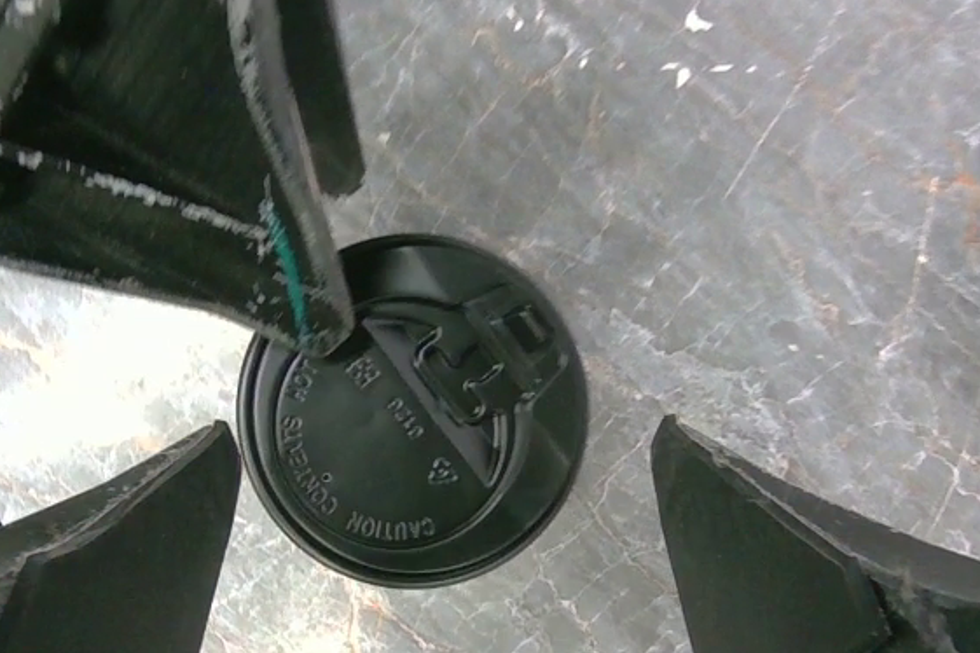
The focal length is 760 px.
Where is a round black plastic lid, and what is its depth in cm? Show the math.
Pixel: (411, 435)
Endpoints: (296, 540), (538, 293)
Apparent size = √((538 - 296)² + (540 - 293)²) = 346 px
True size ≈ 8.4 cm
Depth = focal length · true size / apparent size = 760 · 8.4 / 346 = 18.5 cm
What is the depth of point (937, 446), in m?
0.313
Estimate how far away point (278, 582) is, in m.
0.298
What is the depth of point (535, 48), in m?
0.316
